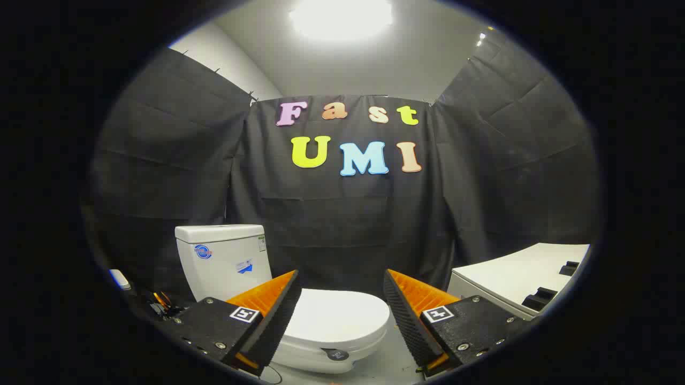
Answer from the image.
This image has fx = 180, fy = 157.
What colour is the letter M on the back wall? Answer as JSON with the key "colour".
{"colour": "light blue"}

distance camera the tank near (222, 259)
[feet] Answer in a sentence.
In camera coordinates, the tank near (222, 259) has a depth of 1.2 feet.

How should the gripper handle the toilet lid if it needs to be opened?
Hook a finger under the front edge of the lid and swing it up slowly around its hinge, without forcing it.

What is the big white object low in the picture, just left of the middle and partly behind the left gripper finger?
A toilet

